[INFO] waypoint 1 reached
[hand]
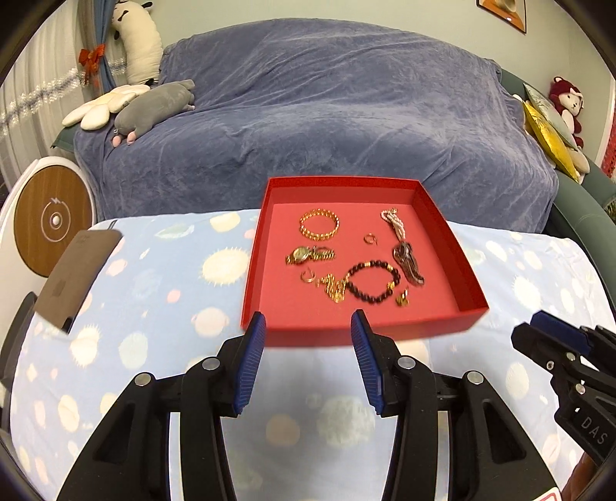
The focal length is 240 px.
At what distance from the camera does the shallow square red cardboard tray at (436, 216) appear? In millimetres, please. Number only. 297
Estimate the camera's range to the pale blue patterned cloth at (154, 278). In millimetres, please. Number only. 273
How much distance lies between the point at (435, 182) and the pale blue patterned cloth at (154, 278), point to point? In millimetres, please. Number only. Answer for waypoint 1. 815
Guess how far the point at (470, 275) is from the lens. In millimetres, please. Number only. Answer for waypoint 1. 221
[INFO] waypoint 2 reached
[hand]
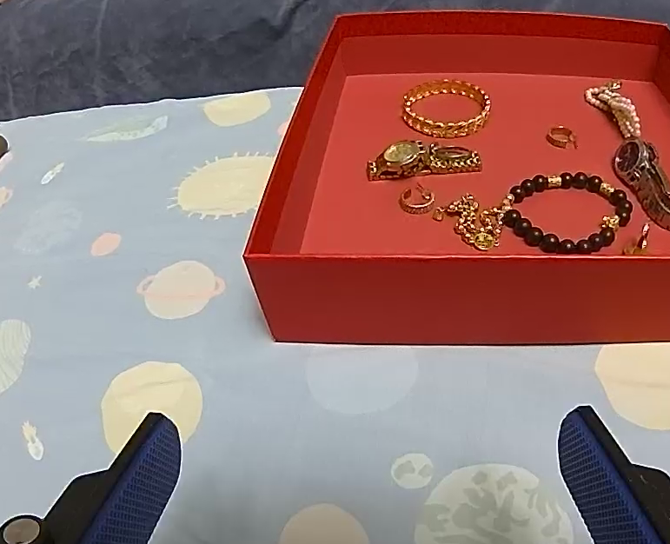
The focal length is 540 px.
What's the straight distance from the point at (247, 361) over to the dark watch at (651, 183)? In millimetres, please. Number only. 216
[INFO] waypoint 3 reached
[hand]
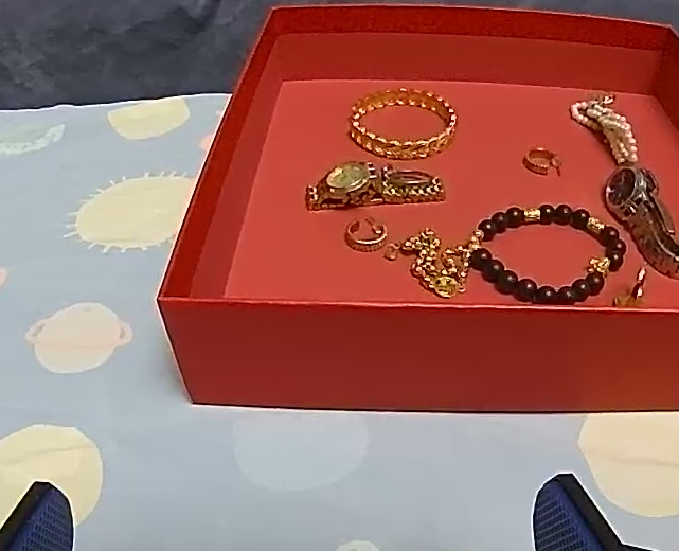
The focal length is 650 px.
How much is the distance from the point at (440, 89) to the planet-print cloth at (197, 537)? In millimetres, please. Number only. 285
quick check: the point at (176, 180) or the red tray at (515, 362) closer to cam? red tray at (515, 362)
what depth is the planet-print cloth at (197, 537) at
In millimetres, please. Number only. 178
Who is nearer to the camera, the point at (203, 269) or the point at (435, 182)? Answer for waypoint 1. point at (203, 269)
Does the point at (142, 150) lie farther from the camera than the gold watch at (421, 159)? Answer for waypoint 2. yep
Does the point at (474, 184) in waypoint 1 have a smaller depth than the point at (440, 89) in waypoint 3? nope
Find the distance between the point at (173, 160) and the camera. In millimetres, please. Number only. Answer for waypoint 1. 687
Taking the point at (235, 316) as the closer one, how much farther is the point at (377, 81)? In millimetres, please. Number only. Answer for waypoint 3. 196
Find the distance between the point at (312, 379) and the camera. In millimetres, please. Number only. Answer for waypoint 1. 200
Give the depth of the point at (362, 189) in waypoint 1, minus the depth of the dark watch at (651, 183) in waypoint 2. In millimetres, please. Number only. 115
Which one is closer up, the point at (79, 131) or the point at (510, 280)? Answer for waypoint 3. point at (510, 280)
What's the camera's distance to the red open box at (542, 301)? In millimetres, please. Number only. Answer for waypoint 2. 180
